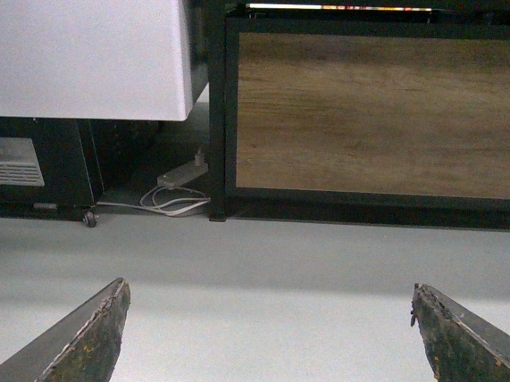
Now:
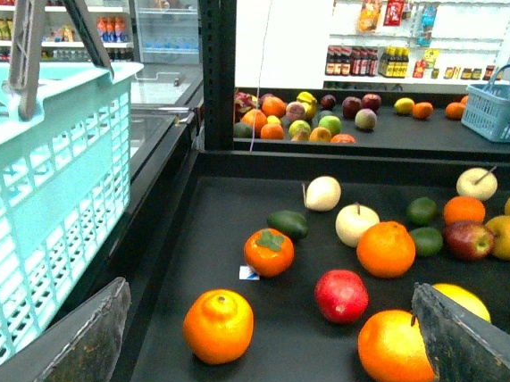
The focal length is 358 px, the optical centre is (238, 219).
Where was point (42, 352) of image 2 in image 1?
on the gripper
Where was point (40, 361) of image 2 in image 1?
on the gripper
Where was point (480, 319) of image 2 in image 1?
on the gripper
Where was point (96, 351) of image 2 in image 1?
on the gripper
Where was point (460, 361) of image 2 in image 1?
on the gripper
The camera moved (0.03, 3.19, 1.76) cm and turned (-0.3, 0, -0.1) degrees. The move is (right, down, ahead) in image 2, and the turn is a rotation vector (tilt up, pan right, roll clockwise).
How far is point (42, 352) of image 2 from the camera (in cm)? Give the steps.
In image 1: it moves with the camera, so can't triangulate
Estimated depth: about 7.0 cm
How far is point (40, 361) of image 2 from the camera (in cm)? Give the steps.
In image 1: it moves with the camera, so can't triangulate
Estimated depth: about 6.7 cm
